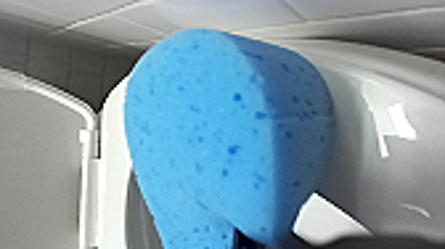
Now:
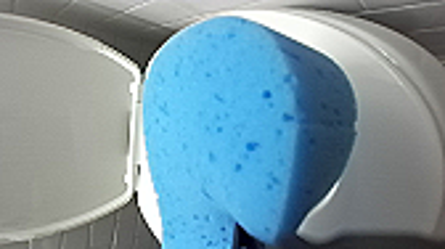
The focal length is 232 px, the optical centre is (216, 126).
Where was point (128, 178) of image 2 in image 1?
out of view
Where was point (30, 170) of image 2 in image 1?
out of view
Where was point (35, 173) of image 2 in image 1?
out of view
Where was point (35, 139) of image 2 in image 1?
out of view
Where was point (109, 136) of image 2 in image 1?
[53, 206]
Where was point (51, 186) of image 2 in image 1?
out of view
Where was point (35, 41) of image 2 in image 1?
out of view
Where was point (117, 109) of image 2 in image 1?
[64, 167]
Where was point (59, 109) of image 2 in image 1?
out of view
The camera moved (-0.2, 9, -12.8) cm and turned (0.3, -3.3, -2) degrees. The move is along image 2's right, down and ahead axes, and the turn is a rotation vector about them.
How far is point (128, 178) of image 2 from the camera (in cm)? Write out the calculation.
Match in image 1: out of view, so can't triangulate
Depth by eye: about 48.3 cm
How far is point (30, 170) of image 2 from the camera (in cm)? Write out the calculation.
Match in image 1: out of view, so can't triangulate
Depth by eye: about 40.9 cm
